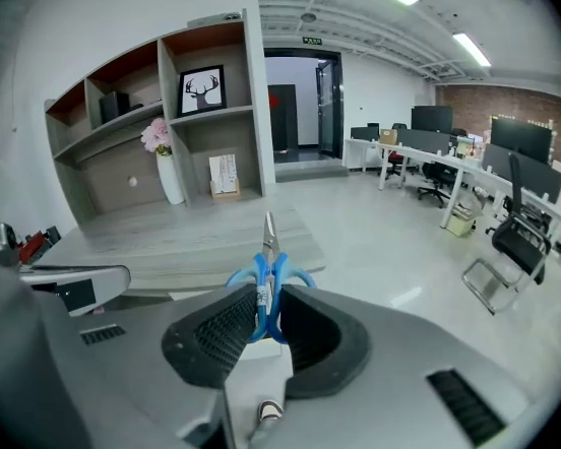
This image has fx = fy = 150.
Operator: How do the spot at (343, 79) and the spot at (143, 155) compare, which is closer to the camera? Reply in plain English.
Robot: The nearer one is the spot at (143, 155).
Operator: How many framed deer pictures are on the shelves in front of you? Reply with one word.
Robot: One
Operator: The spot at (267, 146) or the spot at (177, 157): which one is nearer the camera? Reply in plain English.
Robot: Looks like the spot at (177, 157).
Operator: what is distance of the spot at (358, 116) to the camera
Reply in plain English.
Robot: The spot at (358, 116) sits about 2.77 m away.
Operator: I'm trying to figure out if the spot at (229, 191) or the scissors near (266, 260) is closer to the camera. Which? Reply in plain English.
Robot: The scissors near (266, 260) is closer to the camera.
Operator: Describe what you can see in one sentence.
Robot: My gripper is holding a pair of blue-handled scissors in an office with a shelf unit on the left and desks with monitors and chairs on the right.
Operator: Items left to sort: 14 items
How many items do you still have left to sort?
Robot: I have 14 items left to sort.
